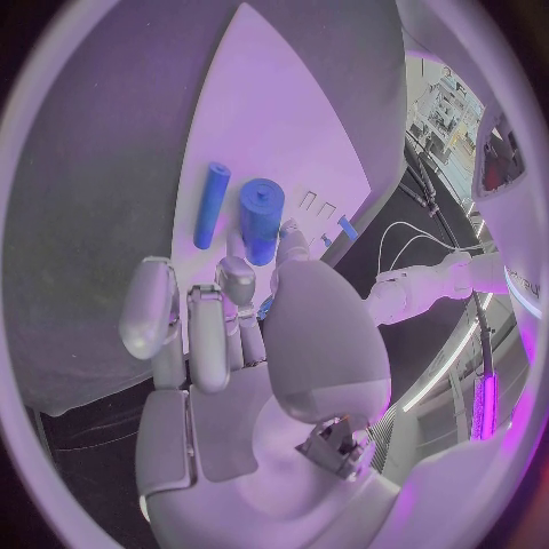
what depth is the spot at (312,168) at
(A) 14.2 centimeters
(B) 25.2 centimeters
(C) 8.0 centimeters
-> A
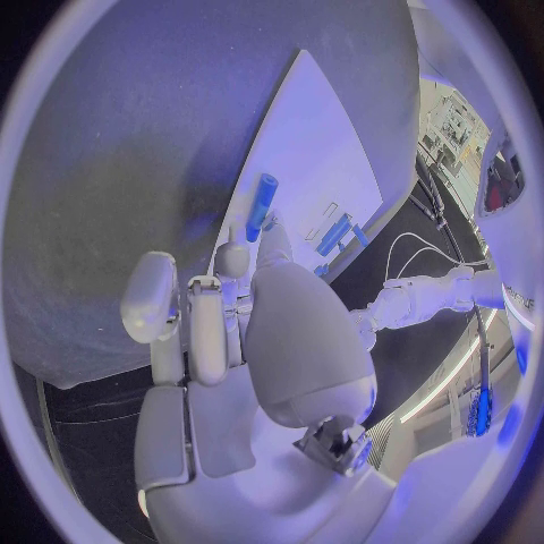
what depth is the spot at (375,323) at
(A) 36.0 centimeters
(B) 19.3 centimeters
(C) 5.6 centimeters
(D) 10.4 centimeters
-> A
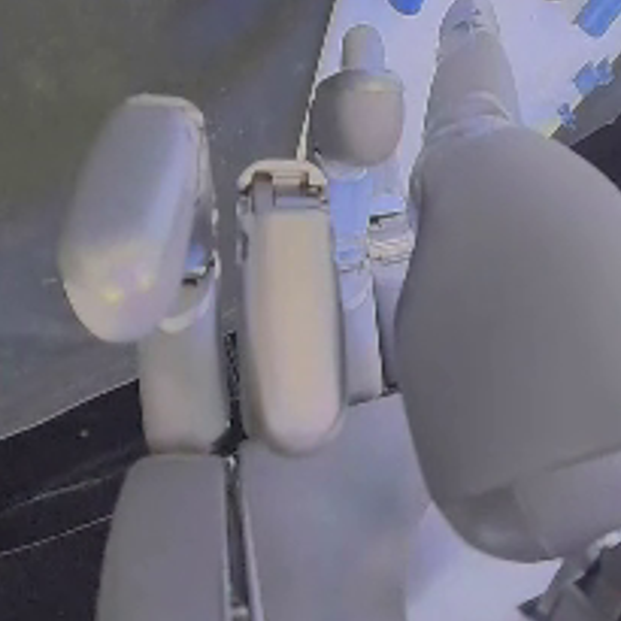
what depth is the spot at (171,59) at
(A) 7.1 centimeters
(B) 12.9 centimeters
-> B
